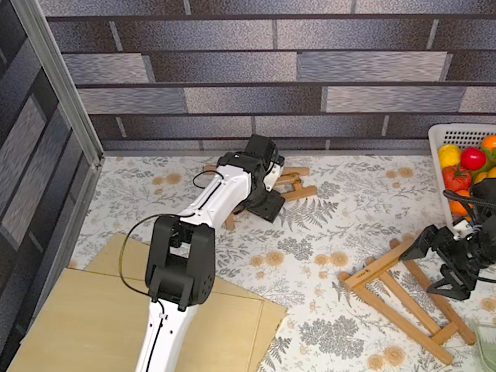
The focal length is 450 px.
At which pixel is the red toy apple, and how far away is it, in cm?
(473, 159), 109.0 cm
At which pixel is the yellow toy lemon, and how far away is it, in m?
(449, 156), 1.140 m
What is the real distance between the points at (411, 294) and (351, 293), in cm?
13.0
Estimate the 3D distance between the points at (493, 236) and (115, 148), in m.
1.018
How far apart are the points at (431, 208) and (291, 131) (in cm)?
41.8
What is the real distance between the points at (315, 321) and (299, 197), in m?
0.327
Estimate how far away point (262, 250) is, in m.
1.043
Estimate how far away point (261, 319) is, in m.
0.925
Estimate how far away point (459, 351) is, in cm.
89.0
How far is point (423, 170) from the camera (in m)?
1.201
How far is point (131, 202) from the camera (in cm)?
112.7
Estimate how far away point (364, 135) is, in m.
1.241
